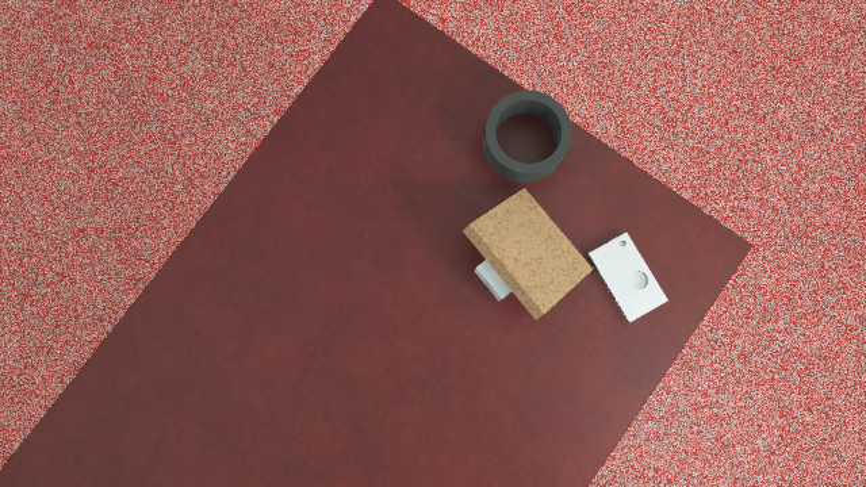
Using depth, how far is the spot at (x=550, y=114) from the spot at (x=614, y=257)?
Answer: 19 cm
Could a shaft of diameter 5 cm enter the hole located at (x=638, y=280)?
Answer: no
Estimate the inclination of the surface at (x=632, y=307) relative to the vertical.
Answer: 89 deg
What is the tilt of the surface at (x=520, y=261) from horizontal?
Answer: 35 deg
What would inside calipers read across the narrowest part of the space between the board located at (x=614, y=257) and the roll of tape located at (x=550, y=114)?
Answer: 10 cm
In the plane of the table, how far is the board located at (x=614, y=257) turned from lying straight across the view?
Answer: 61 deg
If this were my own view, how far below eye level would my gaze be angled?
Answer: 82 deg
